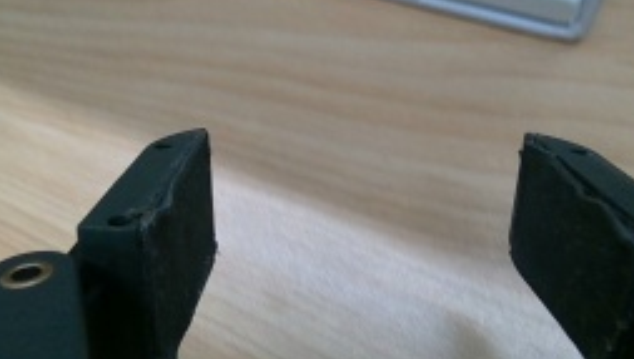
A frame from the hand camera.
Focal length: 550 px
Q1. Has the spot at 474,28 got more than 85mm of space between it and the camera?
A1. yep

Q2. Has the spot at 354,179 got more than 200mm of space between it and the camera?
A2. nope

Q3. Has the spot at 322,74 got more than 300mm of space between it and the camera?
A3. nope

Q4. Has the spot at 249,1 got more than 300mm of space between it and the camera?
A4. nope

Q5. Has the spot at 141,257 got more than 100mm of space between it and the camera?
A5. nope

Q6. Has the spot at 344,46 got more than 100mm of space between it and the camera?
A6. yep

